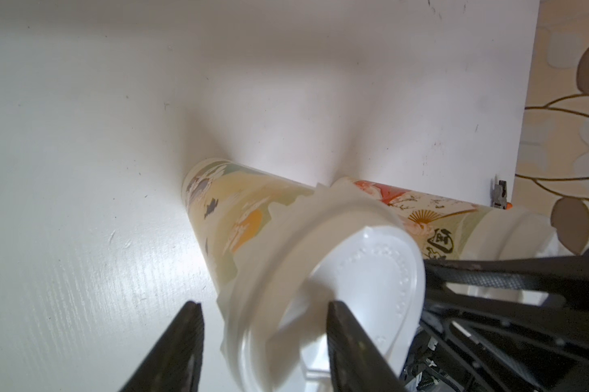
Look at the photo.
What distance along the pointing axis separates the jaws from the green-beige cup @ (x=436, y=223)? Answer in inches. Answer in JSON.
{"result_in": 4.2}

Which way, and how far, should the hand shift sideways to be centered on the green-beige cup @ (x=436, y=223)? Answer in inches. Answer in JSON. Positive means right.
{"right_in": 5.2}

